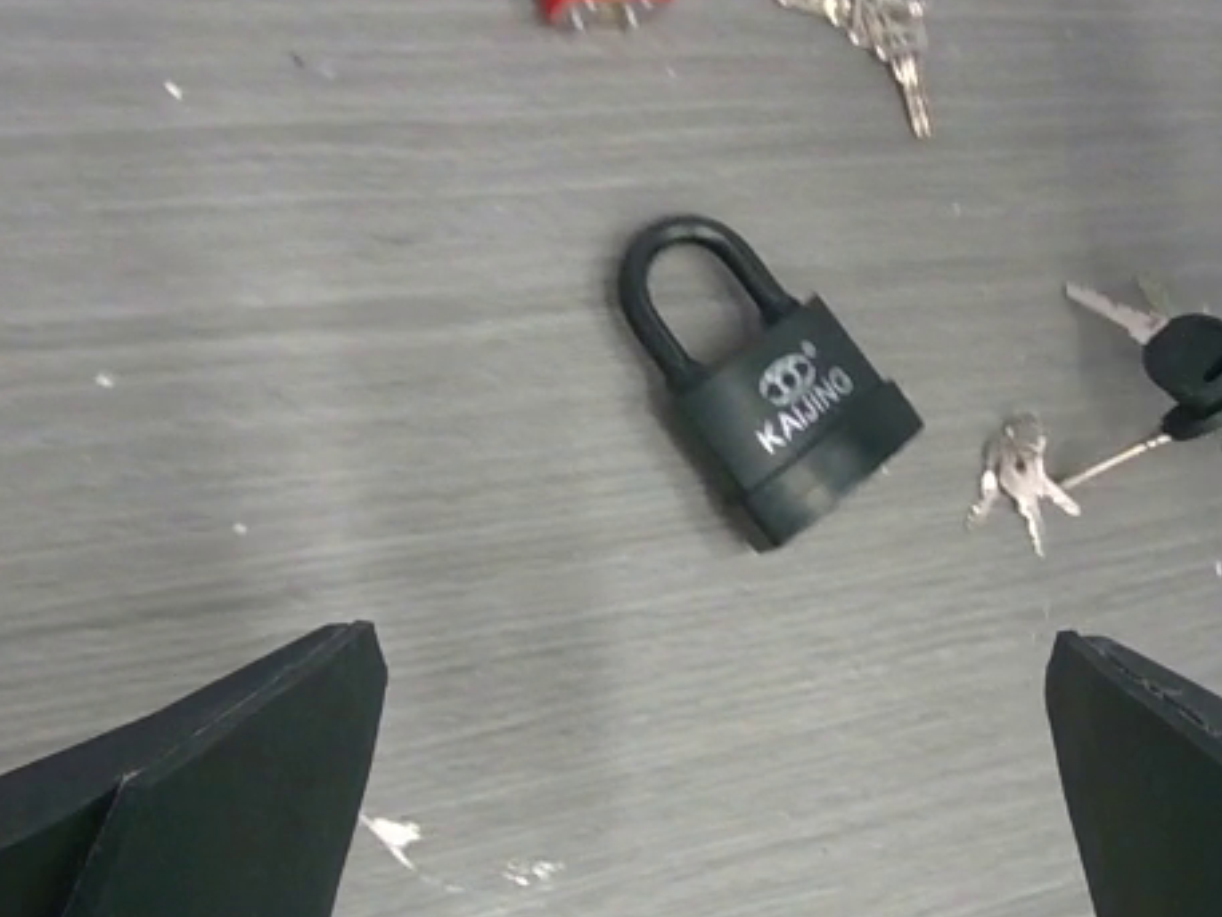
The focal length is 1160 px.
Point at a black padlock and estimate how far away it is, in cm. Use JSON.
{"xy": [792, 413], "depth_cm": 30.0}
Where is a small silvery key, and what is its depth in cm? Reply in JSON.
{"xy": [1020, 485], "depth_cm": 35.2}
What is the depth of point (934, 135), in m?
0.354
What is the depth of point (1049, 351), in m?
0.363
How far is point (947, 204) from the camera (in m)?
0.353
